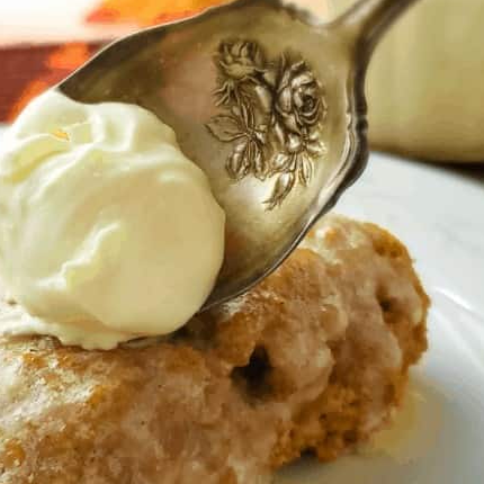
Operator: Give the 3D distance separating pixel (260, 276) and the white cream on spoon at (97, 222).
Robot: ~30 mm.
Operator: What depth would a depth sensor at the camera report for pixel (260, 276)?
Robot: ~313 mm.
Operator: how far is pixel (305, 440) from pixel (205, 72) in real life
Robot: ~68 mm.
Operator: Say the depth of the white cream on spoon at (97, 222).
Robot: ~305 mm.
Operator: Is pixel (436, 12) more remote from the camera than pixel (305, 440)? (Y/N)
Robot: Y.
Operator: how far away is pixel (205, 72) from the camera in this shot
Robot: ~328 mm.
